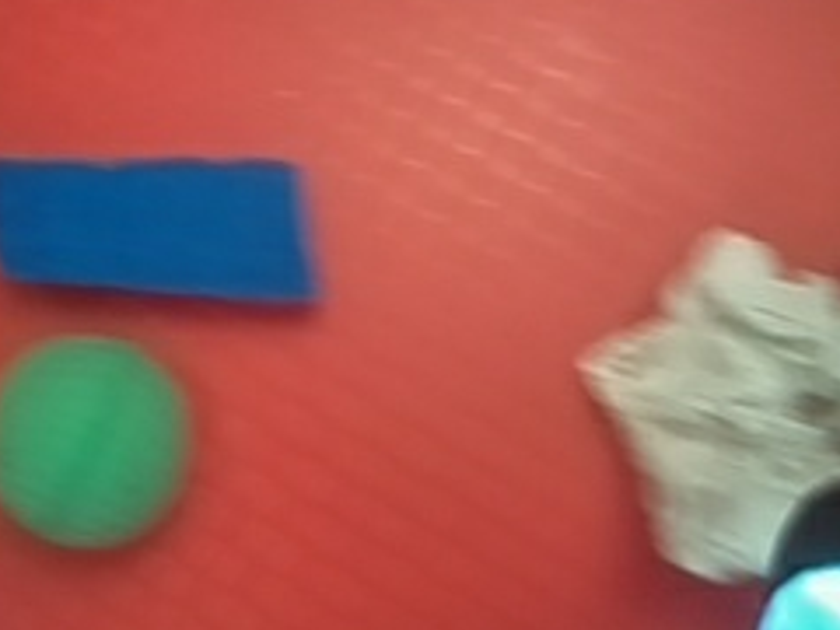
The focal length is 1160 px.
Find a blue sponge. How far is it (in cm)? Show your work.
Location: (141, 225)
Endpoints: (152, 162), (152, 292)
Apparent size = 292 - 162 = 130 px
Real size ≈ 2.8 cm
Depth = focal length × real size / apparent size = 1160 × 2.8 / 130 = 25.0 cm
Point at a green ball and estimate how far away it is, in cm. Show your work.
Location: (89, 418)
Endpoints: (85, 337), (85, 547)
Apparent size = 547 - 337 = 210 px
Real size ≈ 4.0 cm
Depth = focal length × real size / apparent size = 1160 × 4.0 / 210 = 22.1 cm
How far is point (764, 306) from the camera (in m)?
0.232
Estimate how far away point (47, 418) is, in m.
0.214
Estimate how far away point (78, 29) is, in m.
0.267
